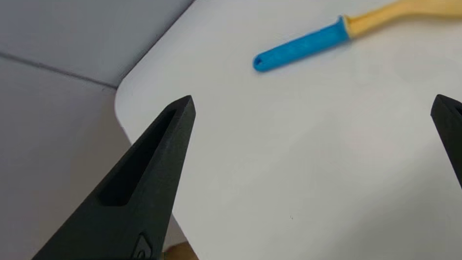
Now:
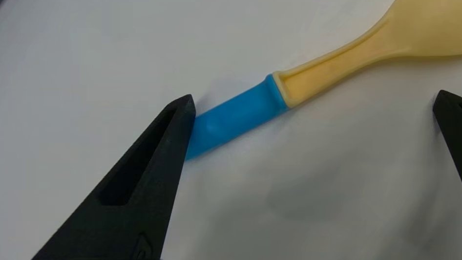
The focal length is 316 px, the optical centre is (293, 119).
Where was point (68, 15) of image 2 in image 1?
out of view
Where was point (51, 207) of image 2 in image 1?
[214, 91]
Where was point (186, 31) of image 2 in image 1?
[301, 5]
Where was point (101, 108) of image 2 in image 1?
[250, 42]
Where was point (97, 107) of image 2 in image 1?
[248, 41]
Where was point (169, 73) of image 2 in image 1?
[288, 26]
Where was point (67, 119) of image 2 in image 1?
[232, 46]
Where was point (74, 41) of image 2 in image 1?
[243, 7]
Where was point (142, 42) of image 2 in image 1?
[277, 9]
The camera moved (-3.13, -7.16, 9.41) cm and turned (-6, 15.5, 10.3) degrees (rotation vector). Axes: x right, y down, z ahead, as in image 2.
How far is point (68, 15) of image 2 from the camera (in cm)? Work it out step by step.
Match in image 1: out of view, so can't triangulate
Estimated depth ≈ 14.1 cm
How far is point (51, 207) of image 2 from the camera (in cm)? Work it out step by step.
Match in image 1: (214, 91)
Lens distortion: small
With the camera's turn undone = (214, 91) rotated by (6, -15.5, -10.3) degrees = (105, 77)
Shift in y = 77 - 207 = -130 px
Pixels from centre = 77 - 119 = -42 px
Depth = (focal length × move down - pixels from centre × move ahead) / shift = (316 × (-7.16) - (-42) × 9.41) / (-130) = (-2262.56 - (-395.22)) / (-130) = -1867.34 / (-130) = 14.4 cm
